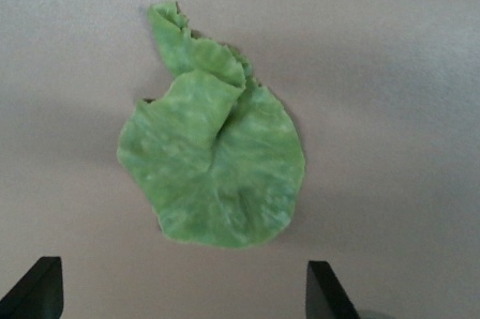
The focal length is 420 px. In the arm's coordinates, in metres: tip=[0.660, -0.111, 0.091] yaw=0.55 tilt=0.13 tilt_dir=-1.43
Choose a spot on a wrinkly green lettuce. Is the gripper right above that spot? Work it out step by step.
Wrinkly green lettuce: pixel (211, 150)
Spot straight below the gripper: (202, 193)
Offset right in the picture ≈ 0.006 m
Offset up in the picture ≈ 0.028 m
Picture right, in the arm's axes = (cos(yaw), sin(yaw)) = (cos(0.55), sin(0.55)) = (0.853, 0.523)
Picture up, in the arm's axes = (-sin(yaw), cos(yaw)) = (-0.523, 0.853)
Move = offset right × picture right + offset up × picture up = 0.006 × (0.853, 0.523) + 0.028 × (-0.523, 0.853) = (-0.010, 0.027) m
Target = tip + move = (0.660, -0.111) + (-0.010, 0.027) = (0.650, -0.084) m
Distance to move = √((-0.010)² + 0.027²) = 0.029 m
Lined up (within 0.02 m)? 0.029 ≥ 0.02, so no
